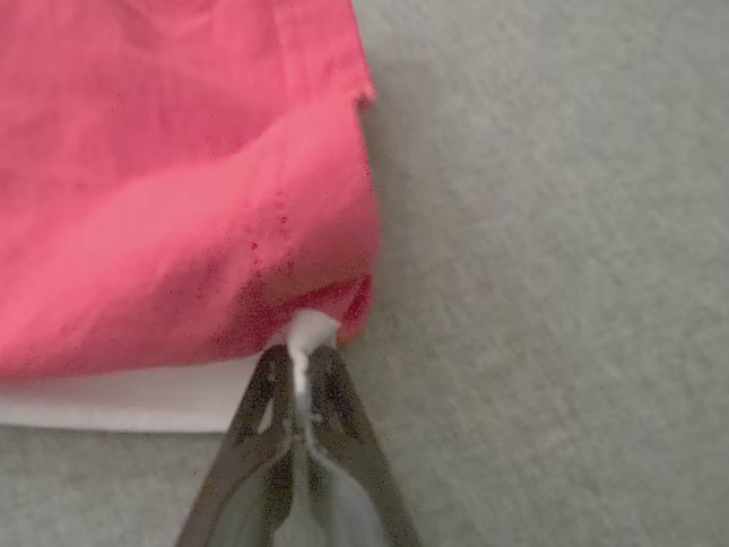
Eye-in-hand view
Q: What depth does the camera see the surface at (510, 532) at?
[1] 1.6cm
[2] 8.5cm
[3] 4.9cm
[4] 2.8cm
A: [2] 8.5cm
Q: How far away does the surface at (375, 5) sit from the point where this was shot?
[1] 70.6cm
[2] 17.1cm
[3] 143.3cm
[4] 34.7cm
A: [2] 17.1cm
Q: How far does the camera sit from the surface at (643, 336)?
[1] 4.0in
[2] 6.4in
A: [1] 4.0in
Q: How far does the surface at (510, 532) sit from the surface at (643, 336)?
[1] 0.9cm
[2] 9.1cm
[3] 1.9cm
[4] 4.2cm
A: [4] 4.2cm
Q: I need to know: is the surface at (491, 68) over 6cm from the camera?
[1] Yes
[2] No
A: [1] Yes
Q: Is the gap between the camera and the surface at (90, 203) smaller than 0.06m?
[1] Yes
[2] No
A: [2] No
